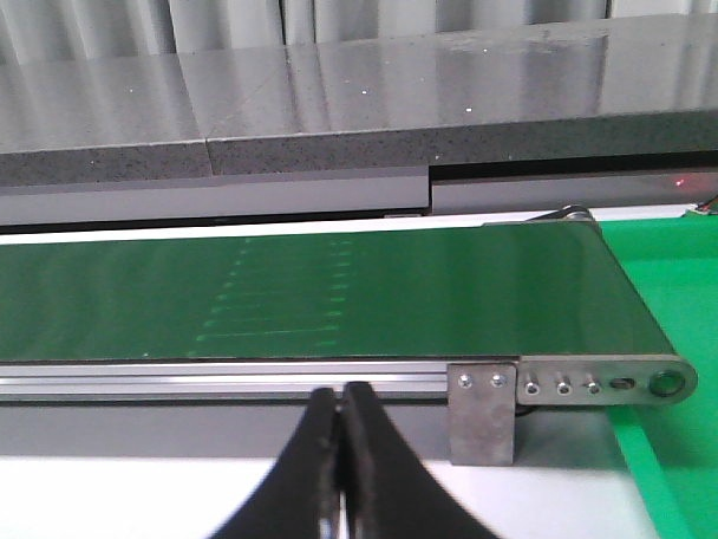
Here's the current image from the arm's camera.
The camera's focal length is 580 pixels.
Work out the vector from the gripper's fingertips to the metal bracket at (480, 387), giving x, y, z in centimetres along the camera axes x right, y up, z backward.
(6.7, -2.6, -17.1)
